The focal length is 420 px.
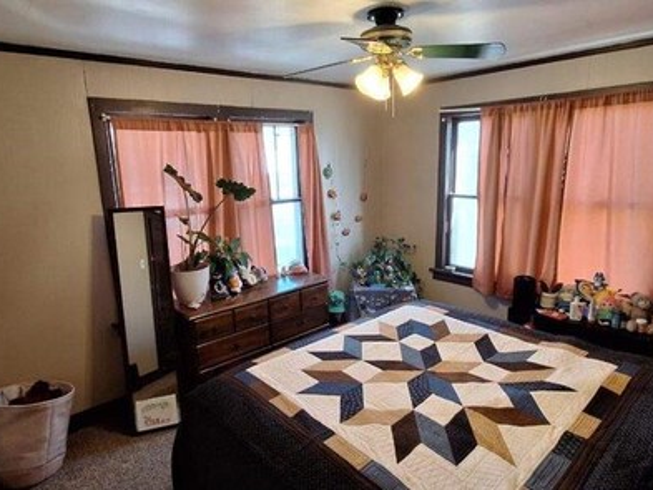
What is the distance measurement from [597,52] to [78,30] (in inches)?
117

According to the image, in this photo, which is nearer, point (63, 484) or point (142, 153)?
point (63, 484)

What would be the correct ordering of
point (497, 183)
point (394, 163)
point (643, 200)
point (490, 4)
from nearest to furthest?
point (490, 4), point (643, 200), point (497, 183), point (394, 163)

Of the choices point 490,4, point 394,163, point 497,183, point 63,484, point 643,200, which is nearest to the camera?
point 490,4

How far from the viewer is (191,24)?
77.7 inches

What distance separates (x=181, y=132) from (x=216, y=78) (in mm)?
479

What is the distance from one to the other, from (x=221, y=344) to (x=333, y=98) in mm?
2275

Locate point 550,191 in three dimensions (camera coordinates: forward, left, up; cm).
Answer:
(301, -159, 38)

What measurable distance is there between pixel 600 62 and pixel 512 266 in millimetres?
1479

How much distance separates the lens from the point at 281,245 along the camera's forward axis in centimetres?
359

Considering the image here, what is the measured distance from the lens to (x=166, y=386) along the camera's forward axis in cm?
273

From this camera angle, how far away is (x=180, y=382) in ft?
8.95

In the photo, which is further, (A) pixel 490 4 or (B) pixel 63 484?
(B) pixel 63 484

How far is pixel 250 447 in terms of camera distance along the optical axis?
1.50 metres

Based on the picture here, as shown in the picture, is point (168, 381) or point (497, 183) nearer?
point (168, 381)

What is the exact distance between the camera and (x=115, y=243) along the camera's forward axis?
252 centimetres

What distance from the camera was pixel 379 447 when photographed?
1439 mm

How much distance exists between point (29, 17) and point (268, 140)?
5.75ft

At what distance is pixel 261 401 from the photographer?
171cm

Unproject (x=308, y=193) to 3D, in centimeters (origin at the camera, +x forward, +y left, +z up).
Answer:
(359, 16, 44)

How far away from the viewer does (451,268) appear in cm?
380

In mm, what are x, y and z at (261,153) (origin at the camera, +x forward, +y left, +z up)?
(3237, 499, 700)

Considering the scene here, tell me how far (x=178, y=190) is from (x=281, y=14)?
141 cm
